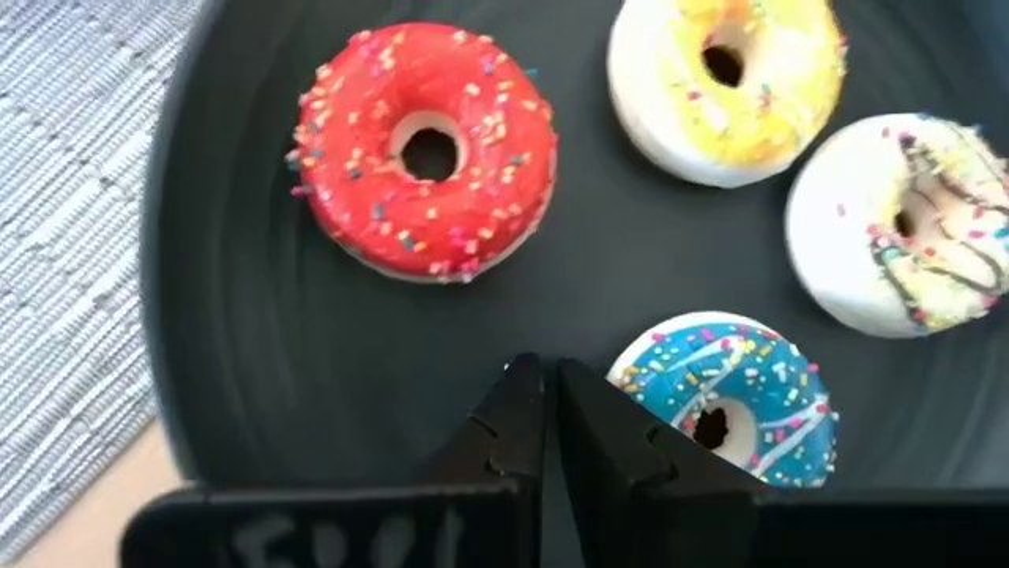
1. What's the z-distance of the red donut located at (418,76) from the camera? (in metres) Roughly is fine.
around 0.09 m
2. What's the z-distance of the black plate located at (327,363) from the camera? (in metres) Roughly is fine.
around 0.10 m
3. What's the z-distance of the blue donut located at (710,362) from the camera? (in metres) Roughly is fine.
around 0.10 m
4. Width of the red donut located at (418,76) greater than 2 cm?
yes
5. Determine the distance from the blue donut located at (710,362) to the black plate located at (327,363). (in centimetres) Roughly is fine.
around 7 cm
